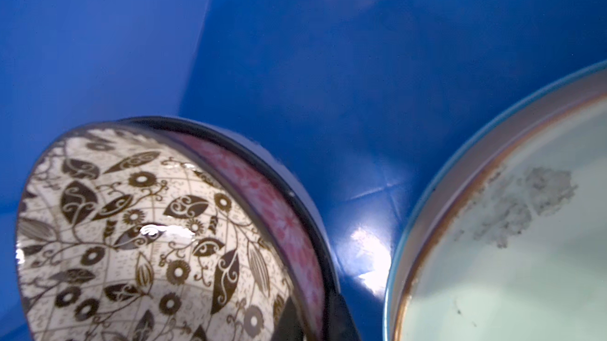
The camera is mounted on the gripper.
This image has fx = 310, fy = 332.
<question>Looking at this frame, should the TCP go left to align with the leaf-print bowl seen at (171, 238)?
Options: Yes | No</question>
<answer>Yes</answer>
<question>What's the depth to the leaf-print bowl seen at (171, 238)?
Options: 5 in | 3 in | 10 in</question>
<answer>5 in</answer>
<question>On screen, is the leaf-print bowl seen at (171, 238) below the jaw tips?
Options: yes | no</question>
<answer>no</answer>
